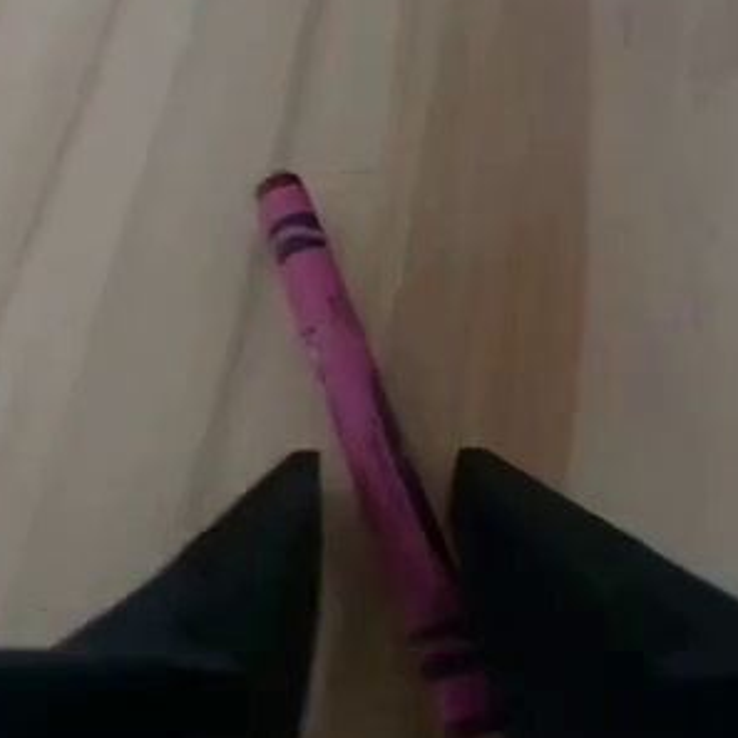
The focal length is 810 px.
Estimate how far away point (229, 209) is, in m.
0.117
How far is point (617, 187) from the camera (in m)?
0.111
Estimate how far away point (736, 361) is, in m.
0.102
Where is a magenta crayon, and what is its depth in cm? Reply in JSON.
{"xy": [393, 505], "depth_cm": 9.7}
